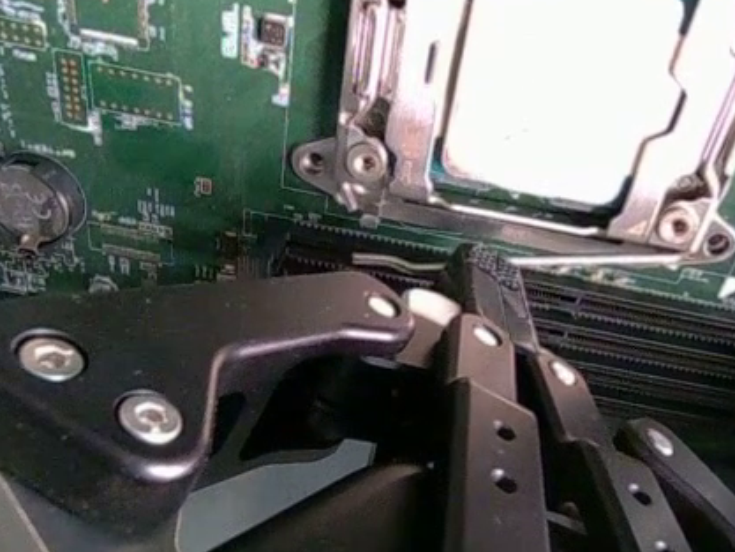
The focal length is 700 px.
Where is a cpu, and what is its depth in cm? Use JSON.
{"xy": [561, 85], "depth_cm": 13.5}
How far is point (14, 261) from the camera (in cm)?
18.2
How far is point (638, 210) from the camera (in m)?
0.15
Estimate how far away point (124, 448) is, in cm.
6.8
